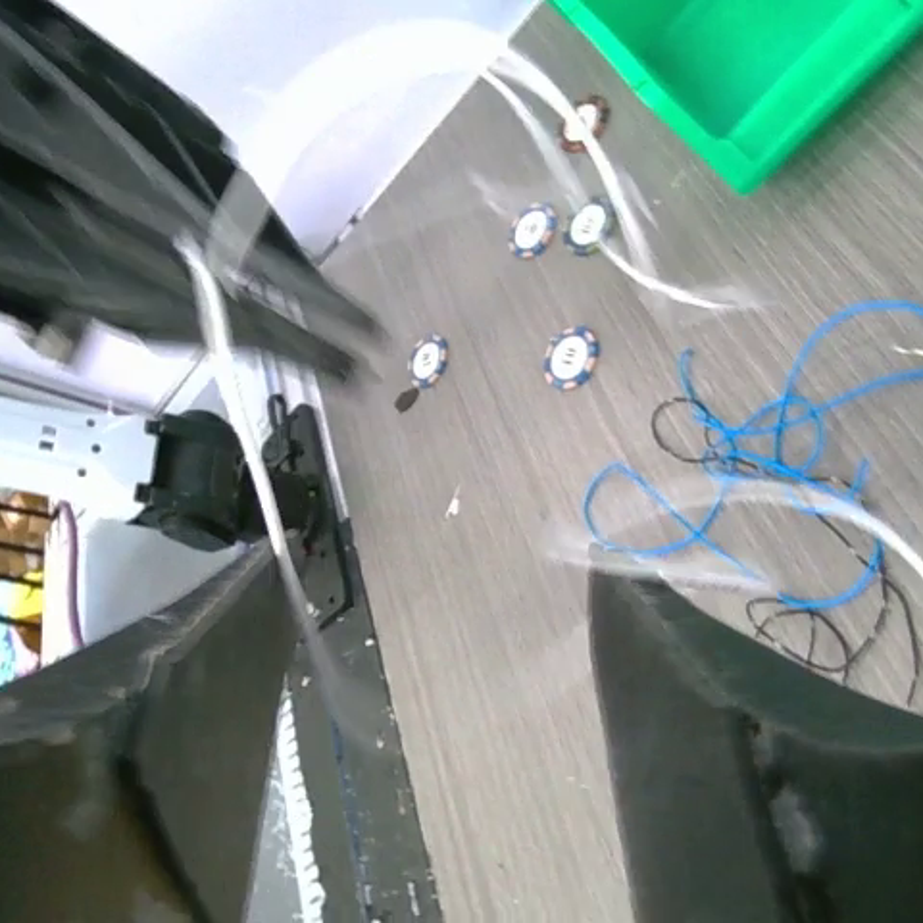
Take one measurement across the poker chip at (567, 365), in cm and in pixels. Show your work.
Physical span ~ 4.2 cm
Opposite edges: (560, 390), (581, 326)
Apparent span = sqrt((581 - 560)**2 + (390 - 326)**2) = 67 px
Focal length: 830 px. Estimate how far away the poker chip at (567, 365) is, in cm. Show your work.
Depth = focal length * physical span / apparent span = 830 * 4.2 / 67 = 52.0 cm
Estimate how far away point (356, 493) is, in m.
0.642
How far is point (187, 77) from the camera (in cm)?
68.4
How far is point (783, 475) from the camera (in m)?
0.395
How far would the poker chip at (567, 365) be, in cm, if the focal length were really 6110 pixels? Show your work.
Depth = focal length * physical span / apparent span = 6110 * 4.2 / 67 = 383.0 cm
